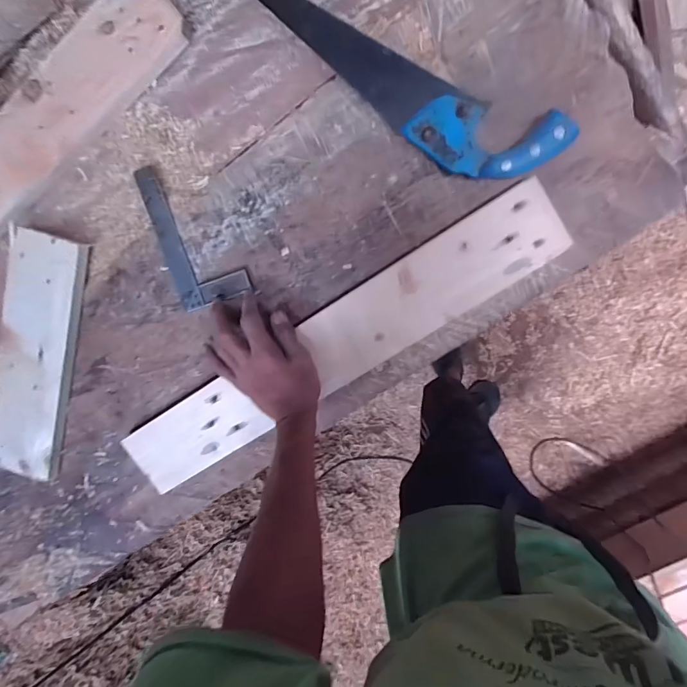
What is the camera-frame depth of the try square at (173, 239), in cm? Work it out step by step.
Opposite edges: (149, 165), (209, 305)
Actual size across the view ≈ 19.9 cm
Size in the image = sqrt((209 - 149)^2 + (305 - 165)^2) = 152 px
Focal length ≈ 400 px
Distance = focal length * actual size / size in the image = 400 * 19.9 / 152 = 52.4 cm
